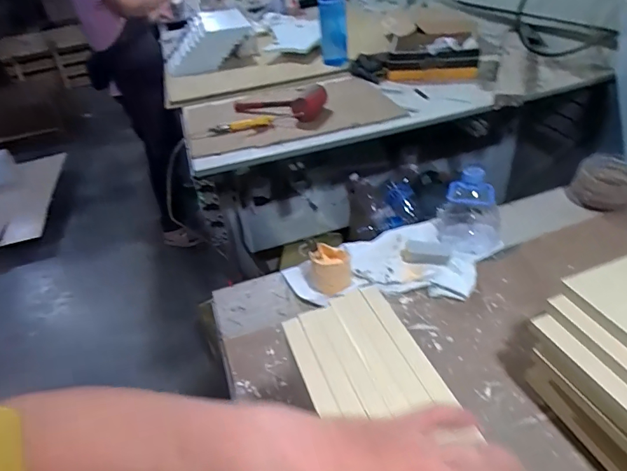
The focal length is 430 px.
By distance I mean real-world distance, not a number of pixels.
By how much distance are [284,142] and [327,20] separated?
67.1 cm

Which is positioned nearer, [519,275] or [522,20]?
[519,275]

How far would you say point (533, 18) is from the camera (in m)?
1.504

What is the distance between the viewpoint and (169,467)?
0.235m

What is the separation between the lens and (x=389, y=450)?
0.229 metres

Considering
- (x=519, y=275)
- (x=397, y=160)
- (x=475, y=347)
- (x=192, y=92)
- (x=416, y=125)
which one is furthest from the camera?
(x=192, y=92)

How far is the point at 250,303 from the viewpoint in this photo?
2.241 ft

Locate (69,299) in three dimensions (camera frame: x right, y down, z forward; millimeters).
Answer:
(-1381, 362, 2423)

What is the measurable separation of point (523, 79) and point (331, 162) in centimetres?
73.6

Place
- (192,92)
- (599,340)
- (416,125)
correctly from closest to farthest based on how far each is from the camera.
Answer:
(599,340) → (416,125) → (192,92)

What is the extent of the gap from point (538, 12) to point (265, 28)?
4.822 ft

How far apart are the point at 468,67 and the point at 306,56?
73.5 cm

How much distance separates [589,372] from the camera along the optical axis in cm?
44.6

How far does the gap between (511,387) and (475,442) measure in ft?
1.010

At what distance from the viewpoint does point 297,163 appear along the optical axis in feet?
4.274

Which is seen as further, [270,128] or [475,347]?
[270,128]

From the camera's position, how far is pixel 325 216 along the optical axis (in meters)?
1.772

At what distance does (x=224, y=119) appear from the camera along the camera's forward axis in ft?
5.301

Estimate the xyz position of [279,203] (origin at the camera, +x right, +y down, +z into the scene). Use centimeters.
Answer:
(-13.7, -12.9, 172.5)

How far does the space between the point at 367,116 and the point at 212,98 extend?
2.309 feet

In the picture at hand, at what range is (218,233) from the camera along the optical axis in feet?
4.342

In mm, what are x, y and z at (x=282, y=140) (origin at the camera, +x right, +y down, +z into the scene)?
(-94, -281, 1272)

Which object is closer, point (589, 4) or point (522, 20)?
point (589, 4)
